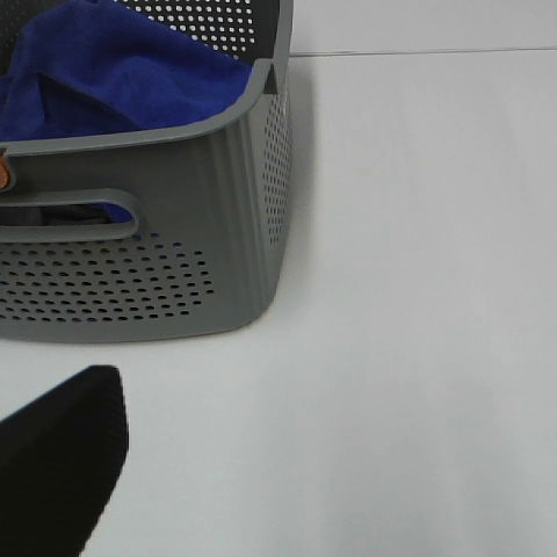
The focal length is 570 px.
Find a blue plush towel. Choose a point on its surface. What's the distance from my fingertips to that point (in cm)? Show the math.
Where the fingertips would meet: pixel (350, 403), depth ≈ 12.1 cm
Blue plush towel: pixel (95, 69), depth ≈ 47.4 cm
Forward = object depth - fingertip depth = 47.4 - 12.1 = 35.3 cm
Right of the fingertips ≈ -20.9 cm
Down from the fingertips ≈ -18.3 cm
Distance = sqrt(forward^2 + right^2 + down^2) = sqrt(35.3^2 + (-20.9)^2 + (-18.3)^2) = 44.9 cm
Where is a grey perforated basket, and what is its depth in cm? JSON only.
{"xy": [186, 269], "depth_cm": 34.8}
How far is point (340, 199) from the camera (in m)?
0.52
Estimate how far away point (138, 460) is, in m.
0.36
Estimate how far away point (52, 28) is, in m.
0.45
